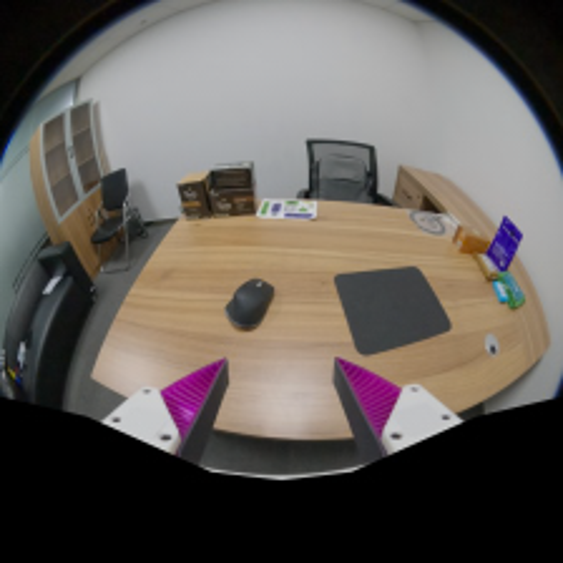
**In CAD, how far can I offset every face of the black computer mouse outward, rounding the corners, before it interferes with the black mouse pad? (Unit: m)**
0.14 m

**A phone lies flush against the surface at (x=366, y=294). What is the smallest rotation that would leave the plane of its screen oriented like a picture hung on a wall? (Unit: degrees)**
88°

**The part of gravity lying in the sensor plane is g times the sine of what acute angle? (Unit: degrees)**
43°

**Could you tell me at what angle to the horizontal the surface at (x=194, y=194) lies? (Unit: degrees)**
89°

